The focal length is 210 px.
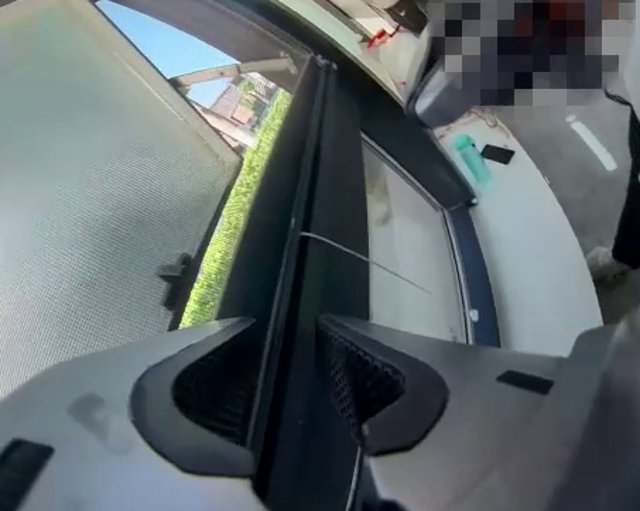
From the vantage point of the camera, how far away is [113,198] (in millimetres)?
281

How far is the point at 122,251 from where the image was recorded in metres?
0.30

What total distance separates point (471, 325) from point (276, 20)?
0.92 metres

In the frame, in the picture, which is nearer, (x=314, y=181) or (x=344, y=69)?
(x=314, y=181)

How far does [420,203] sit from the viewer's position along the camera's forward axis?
0.69m

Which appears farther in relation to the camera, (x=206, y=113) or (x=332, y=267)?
(x=206, y=113)

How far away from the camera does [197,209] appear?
1.470 ft

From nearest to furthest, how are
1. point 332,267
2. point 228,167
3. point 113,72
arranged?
point 332,267
point 113,72
point 228,167

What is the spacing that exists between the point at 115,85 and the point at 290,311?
0.58 m

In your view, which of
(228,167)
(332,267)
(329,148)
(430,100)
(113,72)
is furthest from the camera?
(228,167)

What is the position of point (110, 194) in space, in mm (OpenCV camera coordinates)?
(-389, -99, 275)

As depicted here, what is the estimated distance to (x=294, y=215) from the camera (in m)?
0.14

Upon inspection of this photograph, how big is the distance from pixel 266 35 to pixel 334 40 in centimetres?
14.6

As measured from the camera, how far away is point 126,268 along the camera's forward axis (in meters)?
0.30

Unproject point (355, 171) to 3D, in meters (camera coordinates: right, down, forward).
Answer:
(0.037, -0.082, 0.201)

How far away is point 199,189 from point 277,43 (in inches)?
14.95

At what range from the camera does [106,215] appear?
0.889 feet

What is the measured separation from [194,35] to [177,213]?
1.356 ft

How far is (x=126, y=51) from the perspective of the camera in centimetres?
22.3

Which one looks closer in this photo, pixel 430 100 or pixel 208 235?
pixel 430 100

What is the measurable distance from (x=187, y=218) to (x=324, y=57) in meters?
0.46

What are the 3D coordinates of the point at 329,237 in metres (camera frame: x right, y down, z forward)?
(0.007, -0.012, 0.147)

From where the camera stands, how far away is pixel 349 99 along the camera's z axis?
315mm
